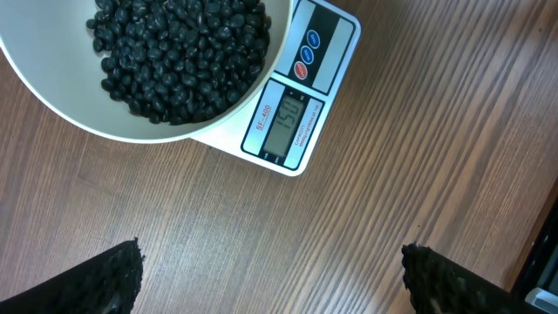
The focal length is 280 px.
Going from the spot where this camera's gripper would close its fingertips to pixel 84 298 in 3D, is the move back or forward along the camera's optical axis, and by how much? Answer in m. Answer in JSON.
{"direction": "back", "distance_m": 0.026}

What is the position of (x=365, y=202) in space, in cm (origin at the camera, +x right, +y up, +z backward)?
(8.6, -4.4, -28.2)

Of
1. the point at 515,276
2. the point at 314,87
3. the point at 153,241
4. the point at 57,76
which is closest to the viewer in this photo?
the point at 57,76

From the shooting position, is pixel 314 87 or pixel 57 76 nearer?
pixel 57 76

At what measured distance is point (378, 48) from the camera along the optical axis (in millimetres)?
265

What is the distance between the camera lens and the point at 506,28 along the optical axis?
0.269 meters

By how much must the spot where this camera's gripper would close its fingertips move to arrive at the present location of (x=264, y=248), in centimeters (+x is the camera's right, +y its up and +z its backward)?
(-1.4, -5.6, -18.6)

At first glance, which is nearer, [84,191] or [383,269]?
[84,191]

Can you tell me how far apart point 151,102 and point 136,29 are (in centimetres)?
5.5

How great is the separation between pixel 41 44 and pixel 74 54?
0.071ft

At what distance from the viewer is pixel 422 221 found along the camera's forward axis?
0.944 ft

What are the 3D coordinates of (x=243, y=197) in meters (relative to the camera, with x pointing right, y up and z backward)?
(-0.035, -0.038, -0.274)

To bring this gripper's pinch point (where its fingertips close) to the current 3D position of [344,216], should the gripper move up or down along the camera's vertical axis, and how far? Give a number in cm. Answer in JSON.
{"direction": "down", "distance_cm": 2.5}

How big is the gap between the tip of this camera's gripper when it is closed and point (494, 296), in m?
0.059

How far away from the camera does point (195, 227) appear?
27.5 cm

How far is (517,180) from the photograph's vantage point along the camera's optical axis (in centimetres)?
28.8

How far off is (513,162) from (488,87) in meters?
0.082

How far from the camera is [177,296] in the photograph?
0.282 metres

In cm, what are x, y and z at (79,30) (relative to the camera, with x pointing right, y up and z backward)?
(-14.6, 9.4, -20.4)

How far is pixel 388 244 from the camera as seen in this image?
288mm

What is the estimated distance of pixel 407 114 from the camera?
0.274 m

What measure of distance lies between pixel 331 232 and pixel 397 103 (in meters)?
0.142

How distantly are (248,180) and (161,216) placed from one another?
9.1cm

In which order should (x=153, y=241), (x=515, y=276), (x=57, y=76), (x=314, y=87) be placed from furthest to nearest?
(x=515, y=276) → (x=153, y=241) → (x=314, y=87) → (x=57, y=76)

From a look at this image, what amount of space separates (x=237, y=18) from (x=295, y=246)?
20.9 centimetres

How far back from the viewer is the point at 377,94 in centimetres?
27.0

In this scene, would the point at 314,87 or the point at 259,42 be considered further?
the point at 314,87
